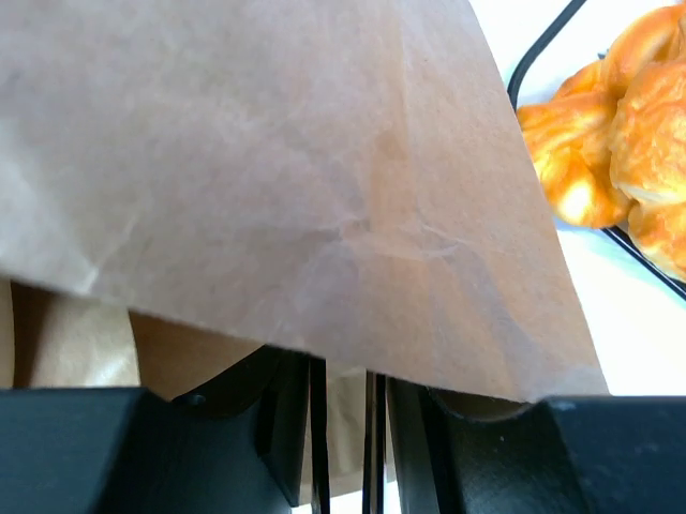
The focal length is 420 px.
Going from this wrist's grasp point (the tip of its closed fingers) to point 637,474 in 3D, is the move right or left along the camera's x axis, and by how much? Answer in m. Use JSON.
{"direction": "right", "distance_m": 0.023}

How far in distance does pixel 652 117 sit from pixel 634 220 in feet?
0.147

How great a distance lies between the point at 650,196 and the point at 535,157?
0.049m

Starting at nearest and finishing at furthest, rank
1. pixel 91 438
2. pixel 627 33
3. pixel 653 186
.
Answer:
1. pixel 91 438
2. pixel 653 186
3. pixel 627 33

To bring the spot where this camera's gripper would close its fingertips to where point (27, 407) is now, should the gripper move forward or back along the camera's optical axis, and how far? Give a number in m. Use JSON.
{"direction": "back", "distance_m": 0.116}

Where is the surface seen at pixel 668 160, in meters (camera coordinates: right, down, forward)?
(0.117, -0.038, 0.154)

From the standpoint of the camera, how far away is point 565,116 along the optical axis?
18.9 centimetres

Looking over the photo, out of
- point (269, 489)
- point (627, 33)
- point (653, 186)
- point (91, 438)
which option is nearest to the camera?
point (91, 438)

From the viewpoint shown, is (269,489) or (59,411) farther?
(269,489)

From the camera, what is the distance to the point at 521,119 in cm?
19.7

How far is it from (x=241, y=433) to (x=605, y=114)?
0.201 meters

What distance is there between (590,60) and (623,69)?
3.7 cm

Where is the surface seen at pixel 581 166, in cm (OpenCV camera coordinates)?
(10.7, -4.5, 19.4)

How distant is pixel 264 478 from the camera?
0.079m

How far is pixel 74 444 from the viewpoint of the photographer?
0.032 metres

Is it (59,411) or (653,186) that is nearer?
(59,411)

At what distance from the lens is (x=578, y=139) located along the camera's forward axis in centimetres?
19.2

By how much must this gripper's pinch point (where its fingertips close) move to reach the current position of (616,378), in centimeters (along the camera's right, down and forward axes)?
(14.6, 4.5, 7.9)

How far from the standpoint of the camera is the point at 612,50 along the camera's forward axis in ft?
0.626

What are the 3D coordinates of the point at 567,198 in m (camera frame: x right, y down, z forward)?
(0.100, -0.030, 0.194)

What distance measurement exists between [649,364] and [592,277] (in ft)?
0.177

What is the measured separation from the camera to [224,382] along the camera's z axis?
88mm

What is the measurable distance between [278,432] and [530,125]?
17.5cm

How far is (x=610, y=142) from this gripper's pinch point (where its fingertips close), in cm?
13.3

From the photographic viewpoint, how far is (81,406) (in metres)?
0.034

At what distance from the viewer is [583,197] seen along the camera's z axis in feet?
0.628
